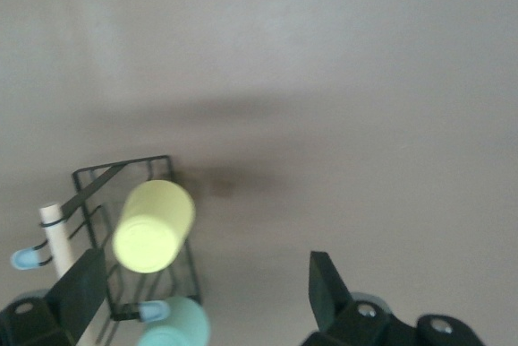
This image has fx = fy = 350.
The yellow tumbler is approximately 63 mm in width.
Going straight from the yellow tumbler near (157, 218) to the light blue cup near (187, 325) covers 158 mm.
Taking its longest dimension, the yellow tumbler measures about 94 mm.
